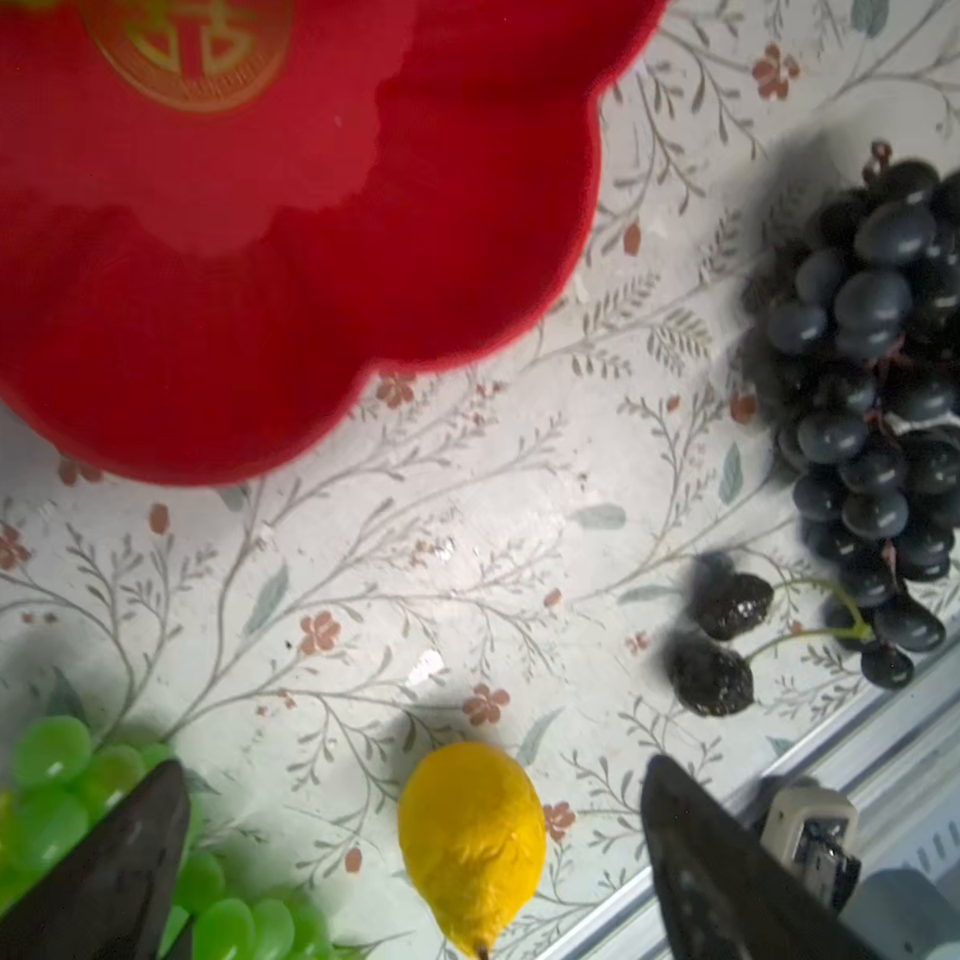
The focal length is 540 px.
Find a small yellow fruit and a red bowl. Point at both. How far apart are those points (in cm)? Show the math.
Small yellow fruit: pixel (472, 814), depth ≈ 17.9 cm
Red bowl: pixel (142, 214), depth ≈ 16.4 cm
Offset in the image plane ≈ 20.6 cm
Depth offset = 17.9 − 16.4 = 1.5 cm
Total distance = √(offset in the image plane² + depth offset²) = √(20.6² + 1.5²) = 20.7 cm
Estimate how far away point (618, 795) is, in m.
0.239
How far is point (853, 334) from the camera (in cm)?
17.6
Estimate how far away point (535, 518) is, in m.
0.209
